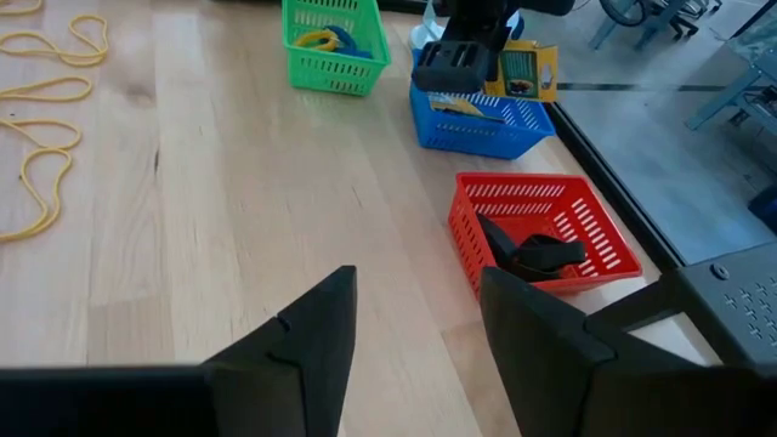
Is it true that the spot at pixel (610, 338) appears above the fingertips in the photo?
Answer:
no
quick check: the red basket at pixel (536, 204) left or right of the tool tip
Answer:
right
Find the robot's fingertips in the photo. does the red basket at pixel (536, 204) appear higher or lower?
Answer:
higher
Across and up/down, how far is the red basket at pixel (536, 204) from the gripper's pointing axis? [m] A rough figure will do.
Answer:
0.14 m right / 0.08 m down
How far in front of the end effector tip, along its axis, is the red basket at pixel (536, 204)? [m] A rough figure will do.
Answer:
around 0.29 m
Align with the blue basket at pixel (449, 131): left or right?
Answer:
right
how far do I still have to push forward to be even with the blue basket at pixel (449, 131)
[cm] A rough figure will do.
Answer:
around 33 cm
